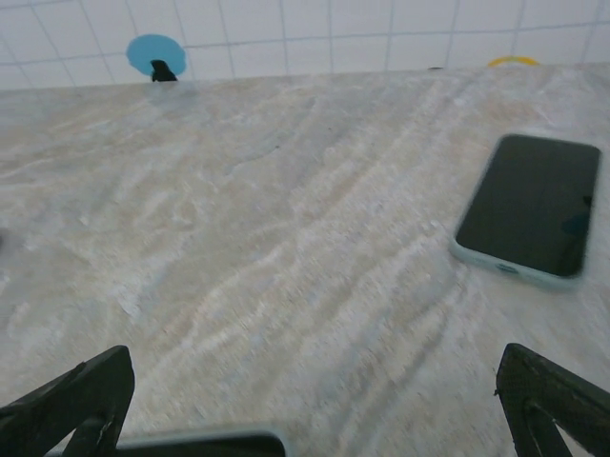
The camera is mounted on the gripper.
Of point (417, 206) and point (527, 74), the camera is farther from point (527, 74).
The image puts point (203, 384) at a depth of one hundred ninety millimetres.
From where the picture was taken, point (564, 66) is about four hundred seventeen millimetres away.
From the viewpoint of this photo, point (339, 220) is two hundred sixty-nine millimetres away.
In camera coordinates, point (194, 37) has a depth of four hundred ninety-two millimetres.
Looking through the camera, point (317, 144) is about three hundred fifty-one millimetres away.
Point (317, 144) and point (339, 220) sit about one hundred ten millimetres from each other.
